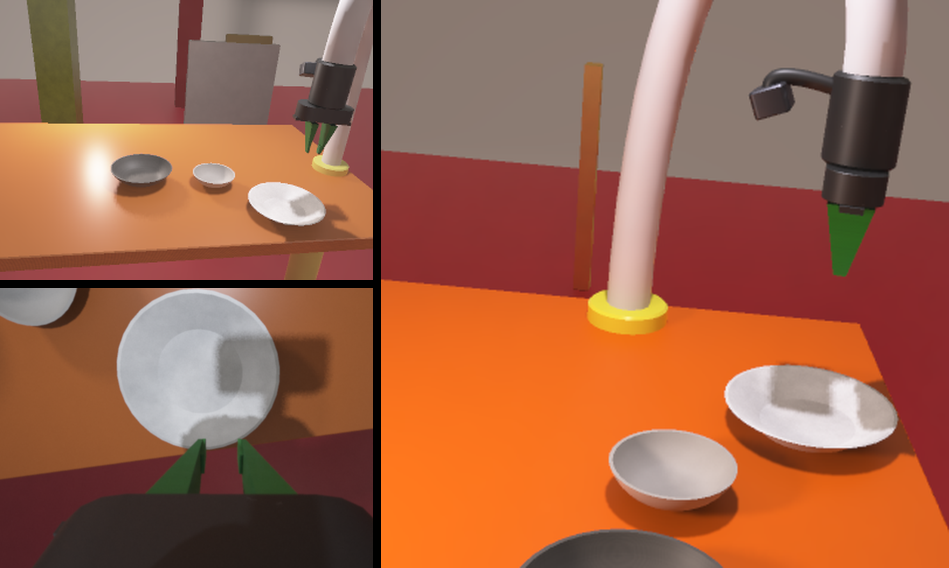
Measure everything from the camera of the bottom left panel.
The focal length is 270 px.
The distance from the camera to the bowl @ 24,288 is 24.5 cm.
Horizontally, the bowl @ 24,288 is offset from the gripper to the left.
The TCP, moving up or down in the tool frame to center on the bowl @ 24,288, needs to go 8.6 cm up.
